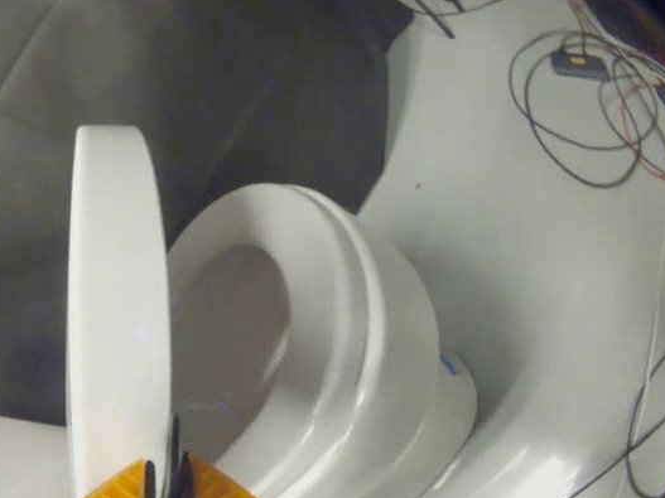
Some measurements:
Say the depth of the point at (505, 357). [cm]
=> 50.0 centimetres
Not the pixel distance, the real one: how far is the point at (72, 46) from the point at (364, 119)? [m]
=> 0.523 metres
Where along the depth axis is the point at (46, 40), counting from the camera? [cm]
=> 41.4 centimetres
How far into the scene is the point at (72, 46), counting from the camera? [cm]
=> 43.9 centimetres
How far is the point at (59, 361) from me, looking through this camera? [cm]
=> 61.7 centimetres
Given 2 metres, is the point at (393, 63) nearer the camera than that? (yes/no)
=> yes
